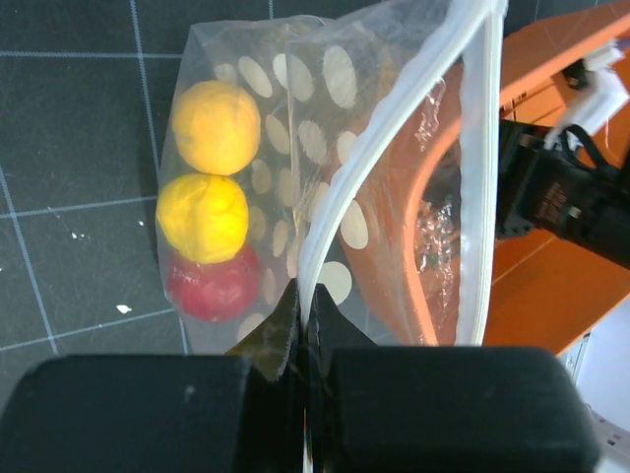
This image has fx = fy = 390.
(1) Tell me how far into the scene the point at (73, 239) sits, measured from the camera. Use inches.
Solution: That's 12.0 in.
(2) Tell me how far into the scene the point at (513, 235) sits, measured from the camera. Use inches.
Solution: That's 13.5 in.
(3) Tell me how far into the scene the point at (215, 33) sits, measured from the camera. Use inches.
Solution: That's 11.8 in.
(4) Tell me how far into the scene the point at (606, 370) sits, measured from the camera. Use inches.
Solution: That's 28.9 in.
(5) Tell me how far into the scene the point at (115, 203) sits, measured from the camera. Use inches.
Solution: That's 12.2 in.
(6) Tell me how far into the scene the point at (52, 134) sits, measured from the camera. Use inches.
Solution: That's 10.9 in.
